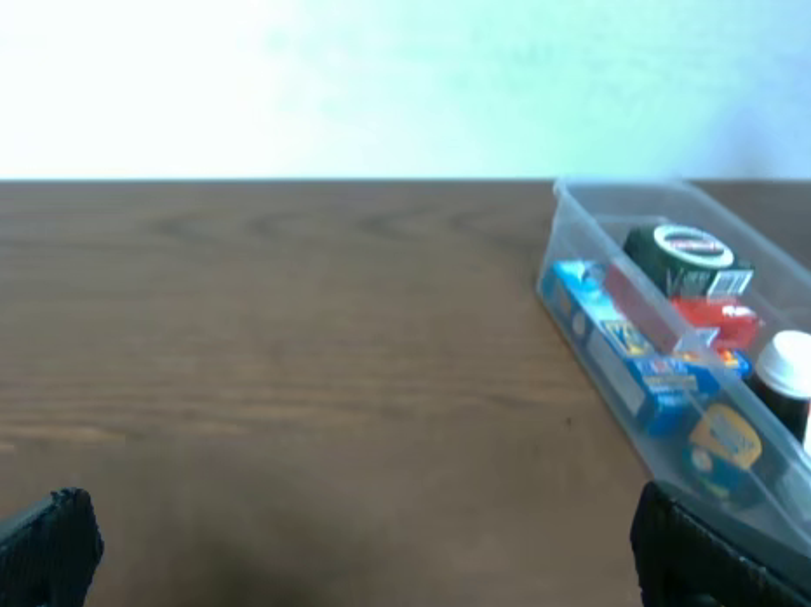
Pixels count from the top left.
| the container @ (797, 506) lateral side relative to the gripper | Right |
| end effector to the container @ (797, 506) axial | 120 millimetres |
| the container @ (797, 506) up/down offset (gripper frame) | Down by 119 millimetres |
